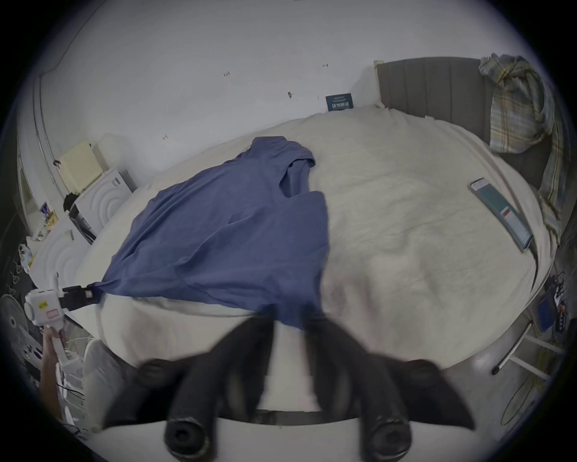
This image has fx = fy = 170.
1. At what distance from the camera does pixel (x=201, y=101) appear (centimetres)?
83.7 cm.
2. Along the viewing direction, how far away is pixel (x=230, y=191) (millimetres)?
363 mm.
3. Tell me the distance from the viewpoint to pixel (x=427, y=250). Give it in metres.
0.156 m.
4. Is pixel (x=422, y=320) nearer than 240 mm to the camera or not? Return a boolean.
True
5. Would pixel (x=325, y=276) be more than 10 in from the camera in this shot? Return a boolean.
False
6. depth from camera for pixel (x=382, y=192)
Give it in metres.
0.239 m.
